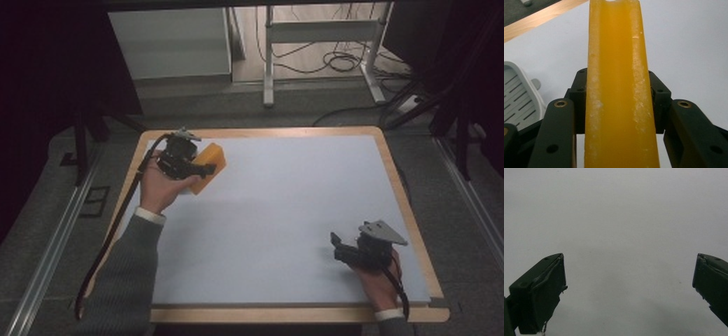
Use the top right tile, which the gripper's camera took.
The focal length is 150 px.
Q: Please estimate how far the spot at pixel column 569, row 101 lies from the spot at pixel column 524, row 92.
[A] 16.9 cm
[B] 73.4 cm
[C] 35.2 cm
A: [A]
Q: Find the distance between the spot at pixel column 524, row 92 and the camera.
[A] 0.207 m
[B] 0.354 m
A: [A]
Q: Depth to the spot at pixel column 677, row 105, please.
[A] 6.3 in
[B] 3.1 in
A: [B]
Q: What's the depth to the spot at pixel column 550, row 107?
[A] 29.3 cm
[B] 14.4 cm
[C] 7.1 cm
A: [C]
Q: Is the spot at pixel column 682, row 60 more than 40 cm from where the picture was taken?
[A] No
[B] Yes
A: [A]
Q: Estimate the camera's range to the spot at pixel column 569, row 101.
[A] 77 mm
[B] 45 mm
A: [A]
